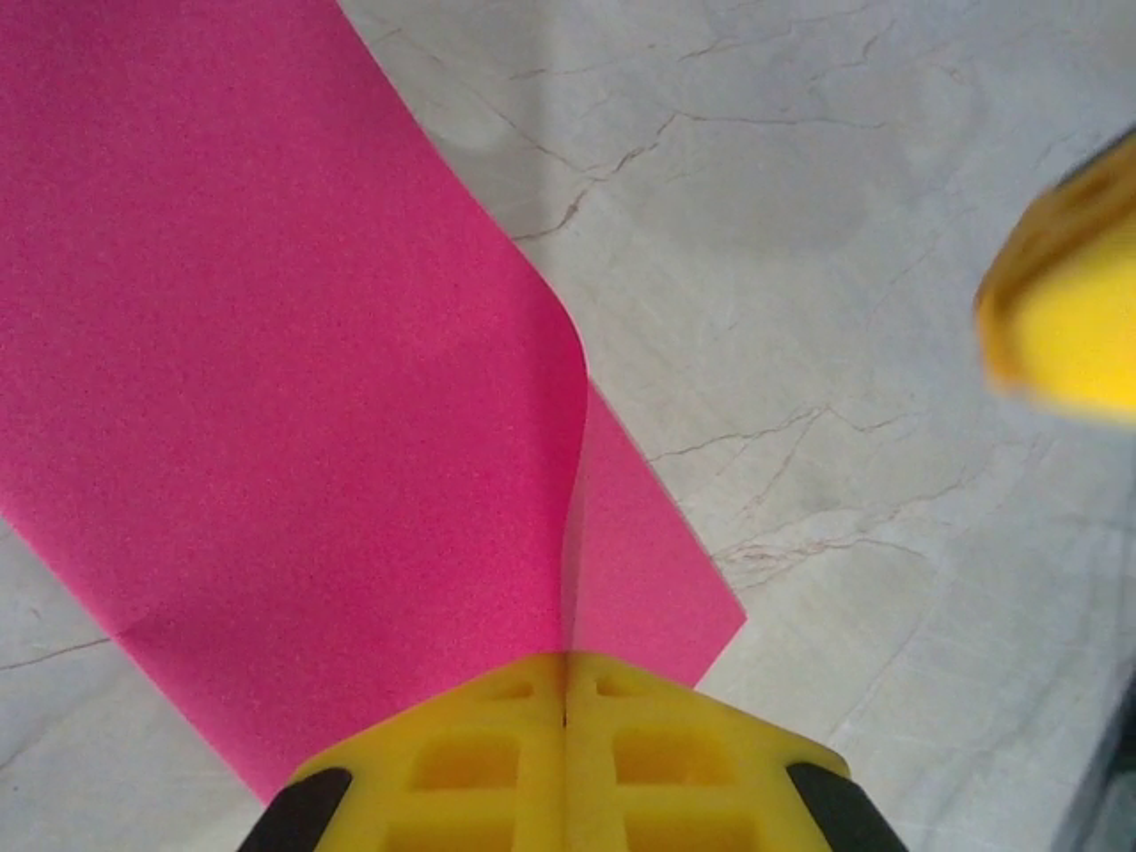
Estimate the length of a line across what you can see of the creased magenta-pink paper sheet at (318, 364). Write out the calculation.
Physical span ~ 9.6 cm
Endpoints: (52, 566), (497, 230)
Apparent span = sqrt((497 - 52)**2 + (566 - 230)**2) = 558 px
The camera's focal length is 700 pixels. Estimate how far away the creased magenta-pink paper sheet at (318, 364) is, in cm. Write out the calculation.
Depth = focal length * physical span / apparent span = 700 * 9.6 / 558 = 12.0 cm
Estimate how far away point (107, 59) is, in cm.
11.1
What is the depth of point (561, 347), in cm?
14.8
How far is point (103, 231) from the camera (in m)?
0.107
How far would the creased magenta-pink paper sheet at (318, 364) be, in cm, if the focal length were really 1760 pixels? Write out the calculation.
Depth = focal length * physical span / apparent span = 1760 * 9.6 / 558 = 30.3 cm
